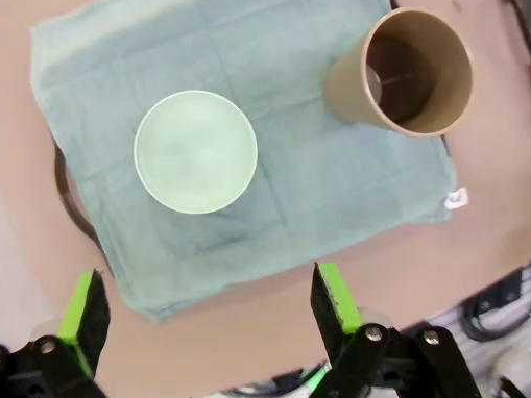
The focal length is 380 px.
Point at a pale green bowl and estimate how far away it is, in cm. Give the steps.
Pixel: (196, 151)
Endpoints: (195, 90), (195, 214)
Span in the image = 214 - 90 = 124 px
Actual span ≈ 12.6 cm
Distance from the camera = focal length · actual span / span in the image = 380 · 12.6 / 124 = 38.6 cm
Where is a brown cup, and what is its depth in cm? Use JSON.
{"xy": [402, 71], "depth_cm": 34.5}
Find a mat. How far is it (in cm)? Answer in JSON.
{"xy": [254, 29], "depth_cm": 37.5}
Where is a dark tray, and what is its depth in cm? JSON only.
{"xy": [64, 195], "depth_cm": 38.4}
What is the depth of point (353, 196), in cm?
39.5
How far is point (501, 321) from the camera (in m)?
0.569
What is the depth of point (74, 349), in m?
0.097
